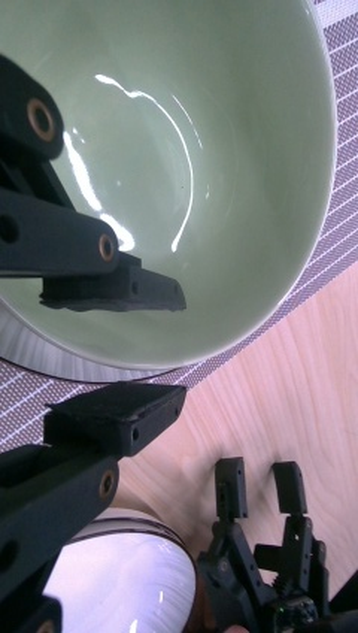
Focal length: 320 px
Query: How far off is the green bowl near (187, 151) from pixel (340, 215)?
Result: 13.8 centimeters
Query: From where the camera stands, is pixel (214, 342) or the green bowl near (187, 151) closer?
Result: pixel (214, 342)
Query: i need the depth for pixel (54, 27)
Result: 10.1 centimeters
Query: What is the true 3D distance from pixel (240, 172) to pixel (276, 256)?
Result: 4.7 centimeters
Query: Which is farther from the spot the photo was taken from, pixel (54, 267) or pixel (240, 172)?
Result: pixel (240, 172)
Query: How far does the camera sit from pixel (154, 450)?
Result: 21.6 centimeters
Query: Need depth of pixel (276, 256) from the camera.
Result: 12.6 centimeters
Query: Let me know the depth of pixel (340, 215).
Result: 23.2 centimeters
